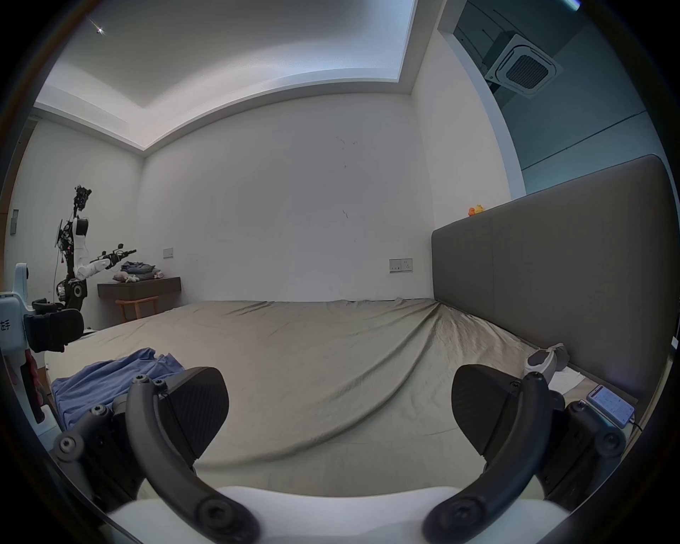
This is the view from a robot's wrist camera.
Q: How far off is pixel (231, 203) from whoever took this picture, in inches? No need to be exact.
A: 58 in.
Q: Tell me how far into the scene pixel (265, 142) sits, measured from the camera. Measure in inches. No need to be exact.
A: 56 in.
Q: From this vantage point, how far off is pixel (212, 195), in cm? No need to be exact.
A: 146 cm.
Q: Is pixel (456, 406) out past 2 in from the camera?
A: Yes.
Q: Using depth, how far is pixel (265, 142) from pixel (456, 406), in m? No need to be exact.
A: 1.92 m.
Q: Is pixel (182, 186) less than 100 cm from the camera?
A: No.
